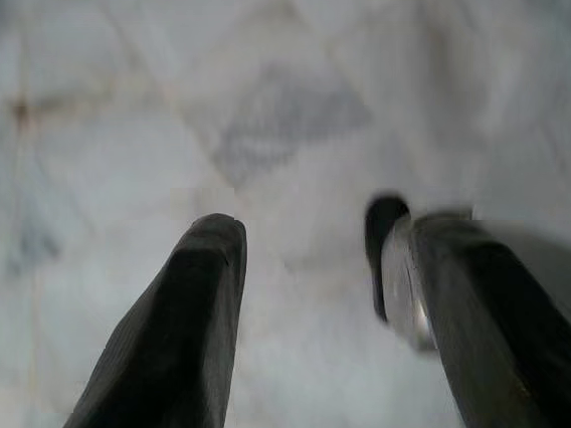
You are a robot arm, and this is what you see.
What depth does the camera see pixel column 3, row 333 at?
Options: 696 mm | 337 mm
696 mm
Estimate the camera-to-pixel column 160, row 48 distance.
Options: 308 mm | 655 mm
655 mm
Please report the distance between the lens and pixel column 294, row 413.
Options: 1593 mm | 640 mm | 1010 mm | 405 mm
640 mm
